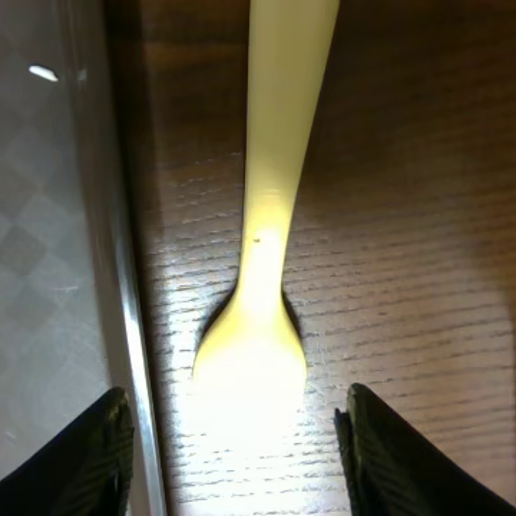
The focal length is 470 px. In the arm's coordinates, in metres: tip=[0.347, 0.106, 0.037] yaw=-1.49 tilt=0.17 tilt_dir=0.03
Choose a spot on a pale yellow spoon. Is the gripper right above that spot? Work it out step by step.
Pale yellow spoon: at (251, 366)
Going straight down, the gripper lands at: (228, 332)
Gap right in the picture ≈ 0.007 m
Gap up in the picture ≈ -0.012 m
Picture right, in the arm's axes = (cos(yaw), sin(yaw)) = (cos(-1.49), sin(-1.49)) = (0.081, -0.997)
Picture up, in the arm's axes = (-sin(yaw), cos(yaw)) = (0.997, 0.081)
Move = gap right × picture right + gap up × picture up = 0.007 × (0.081, -0.997) + (-0.012) × (0.997, 0.081) = (-0.011, -0.008) m
Target = tip + move = (0.347, 0.106) + (-0.011, -0.008) = (0.336, 0.098) m
Distance to move = √((-0.011)² + (-0.008)²) = 0.014 m
Lined up (within 0.02 m)? 0.014 < 0.02, so yes
